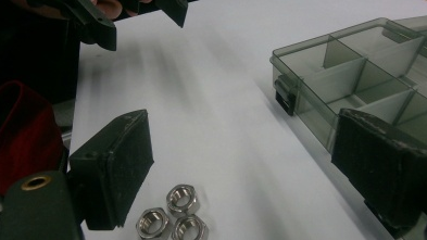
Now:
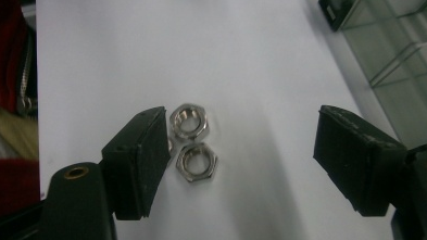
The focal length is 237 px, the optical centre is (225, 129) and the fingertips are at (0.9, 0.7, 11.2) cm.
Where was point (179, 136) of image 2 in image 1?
[174, 210]
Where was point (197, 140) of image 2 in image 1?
[188, 213]
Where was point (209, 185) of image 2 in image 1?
out of view
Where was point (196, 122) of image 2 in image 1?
[188, 198]
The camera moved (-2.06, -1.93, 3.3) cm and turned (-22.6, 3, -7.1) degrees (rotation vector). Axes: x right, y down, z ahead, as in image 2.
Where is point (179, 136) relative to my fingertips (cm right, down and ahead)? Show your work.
Same point in image 1: (174, 210)
Lens distortion: small
With the camera's turn undone = (174, 210) rotated by (22.6, -3, 7.1) degrees = (160, 107)
Disparity in y = 107 − 136 = -29 px
Pixels from centre = 107 − 129 = -22 px
Depth = (focal length × move down − pixels from centre × move ahead) / disparity = (237 × (-1.93) − (-22) × 3.3) / (-29) = (-457.41 − (-72.6)) / (-29) = -384.81 / (-29) = 13.3 cm
Right of the camera = (x − centre x) × depth / focal length = (179 − 225) × 13.3 / 237 = -2.6 cm
Down from the camera = (y − centre y) × depth / focal length = (136 − 129) × 13.3 / 237 = 0.4 cm
Offset = (right, down, depth) − fingertips = (-2.6, 0.4, 13.3) − (0.9, 0.7, 11.2) = (-3.5, -0.3, 2.1) cm
Would the fingertips close on that exact spot? no
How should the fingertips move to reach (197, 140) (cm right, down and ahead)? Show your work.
Same point in image 1: (188, 213)
Lens distortion: small
With the camera's turn undone = (188, 213) rotated by (22.6, -3, 7.1) degrees = (173, 111)
Disparity in y = 111 − 140 = -29 px
Pixels from centre = 111 − 129 = -18 px
Depth = (focal length × move down − pixels from centre × move ahead) / disparity = (237 × (-1.93) − (-18) × 3.3) / (-29) = (-457.41 − (-59.4)) / (-29) = -398.01 / (-29) = 13.7 cm
Right of the camera = (x − centre x) × depth / focal length = (197 − 225) × 13.7 / 237 = -1.6 cm
Down from the camera = (y − centre y) × depth / focal length = (140 − 129) × 13.7 / 237 = 0.6 cm
Offset = (right, down, depth) − fingertips = (-1.6, 0.6, 13.7) − (0.9, 0.7, 11.2) = (-2.5, -0.1, 2.5) cm
Would the fingertips close on that exact spot? no
